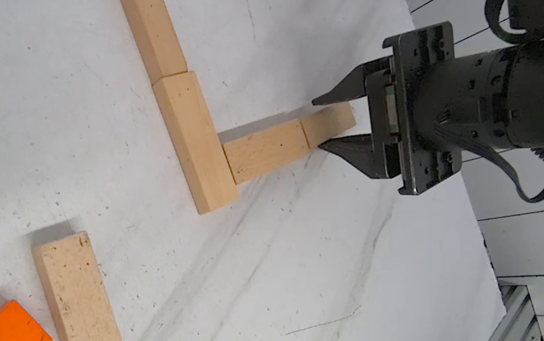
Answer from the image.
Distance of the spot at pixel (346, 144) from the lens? 39 centimeters.
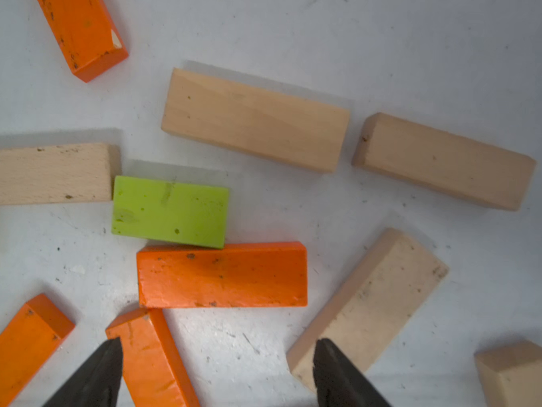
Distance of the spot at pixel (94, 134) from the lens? 14 centimeters.
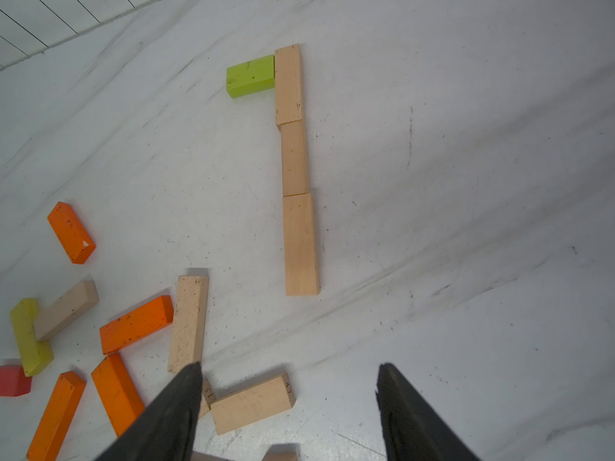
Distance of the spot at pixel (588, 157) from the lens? 22 centimeters.
